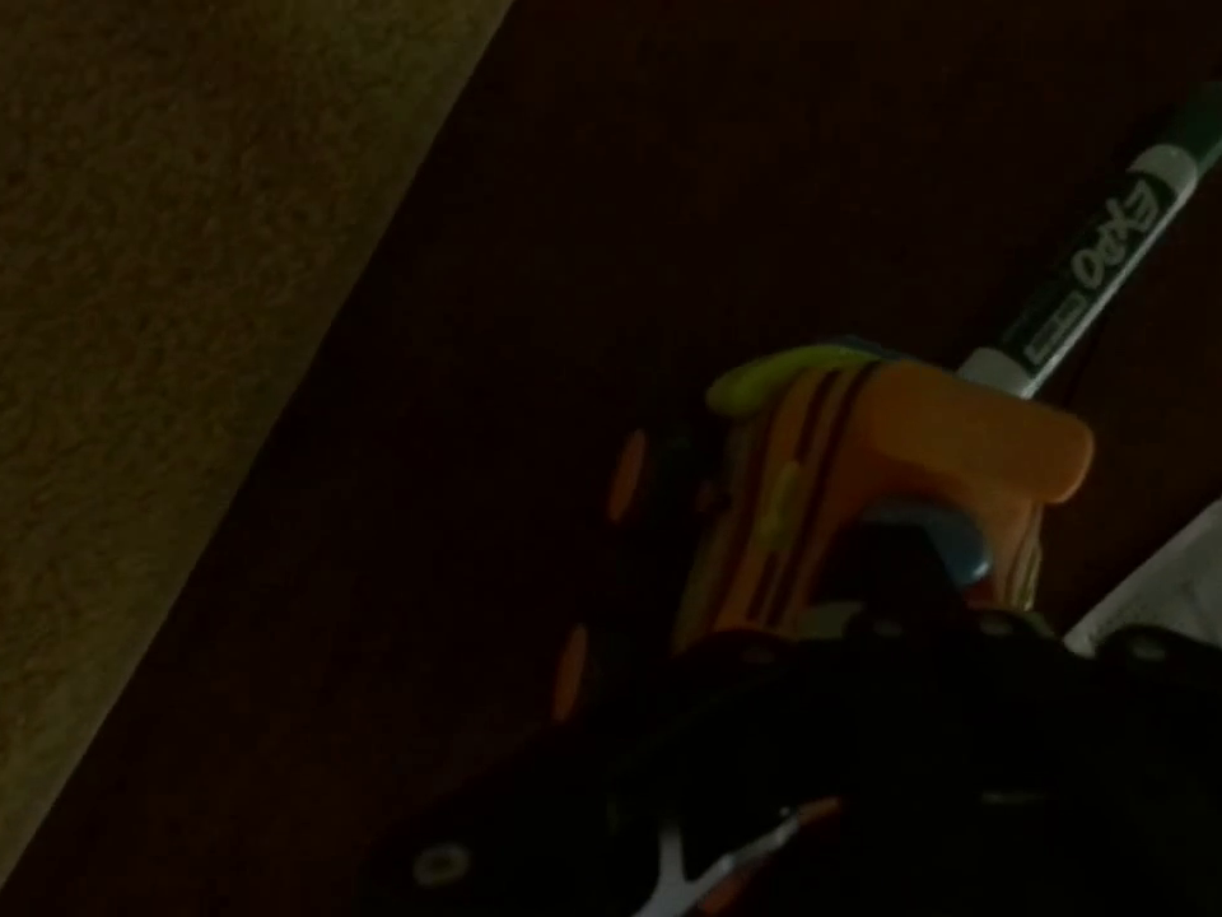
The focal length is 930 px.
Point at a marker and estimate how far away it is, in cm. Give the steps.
Position in the image: (1066, 303)
Edges: (1087, 221), (1137, 263)
Apparent size = √((1137 - 1087)² + (263 - 221)²) = 65 px
Actual size ≈ 1.7 cm
Distance from the camera = focal length · actual size / apparent size = 930 · 1.7 / 65 = 24.3 cm
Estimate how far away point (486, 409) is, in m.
0.198
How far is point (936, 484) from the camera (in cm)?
16.4
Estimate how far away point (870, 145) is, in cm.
22.5
